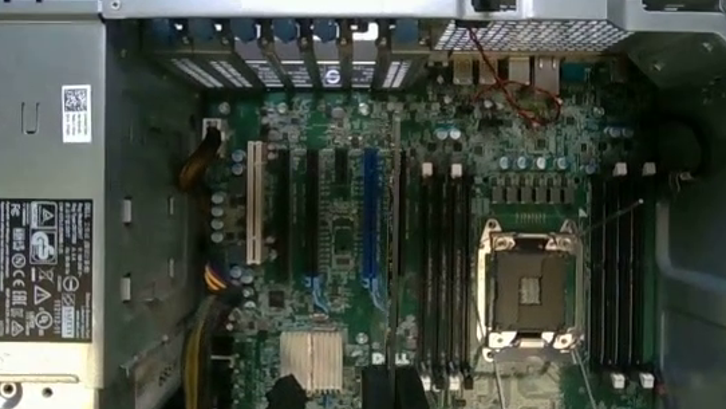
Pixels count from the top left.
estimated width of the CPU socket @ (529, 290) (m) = 0.08
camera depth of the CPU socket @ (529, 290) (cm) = 38
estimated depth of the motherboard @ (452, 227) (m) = 0.38
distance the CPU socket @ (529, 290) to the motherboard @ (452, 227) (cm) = 7
